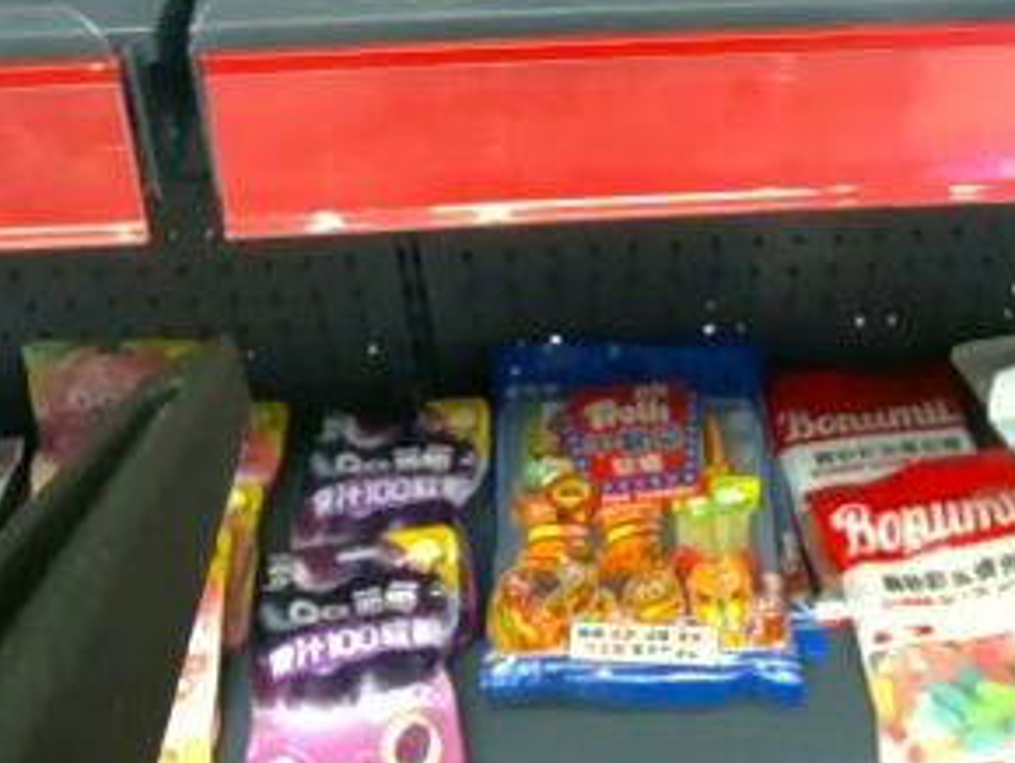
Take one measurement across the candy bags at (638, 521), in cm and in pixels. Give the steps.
Real size ≈ 15.1 cm
Opposite edges: (498, 521), (778, 521)
Apparent size = 778 − 498 = 280 px
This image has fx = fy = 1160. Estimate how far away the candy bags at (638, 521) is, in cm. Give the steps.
Depth = focal length × real size ÷ apparent size = 1160 × 15.1 ÷ 280 = 62.6 cm
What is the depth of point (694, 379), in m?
0.685
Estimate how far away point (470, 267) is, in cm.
66.9
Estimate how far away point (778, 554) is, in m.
0.618
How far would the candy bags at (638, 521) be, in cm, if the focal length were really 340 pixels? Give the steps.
Depth = focal length × real size ÷ apparent size = 340 × 15.1 ÷ 280 = 18.3 cm
